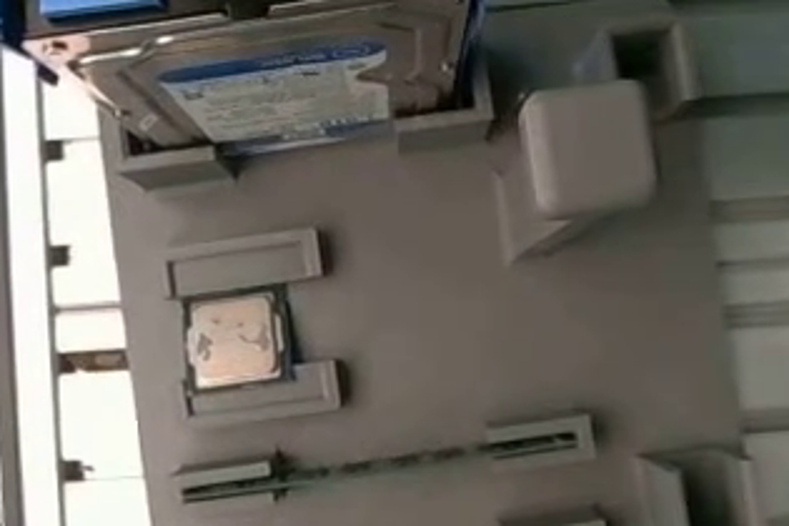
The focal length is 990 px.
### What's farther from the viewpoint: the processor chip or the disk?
The processor chip.

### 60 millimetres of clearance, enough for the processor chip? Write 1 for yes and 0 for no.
1

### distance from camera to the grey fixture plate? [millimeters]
About 361 millimetres.

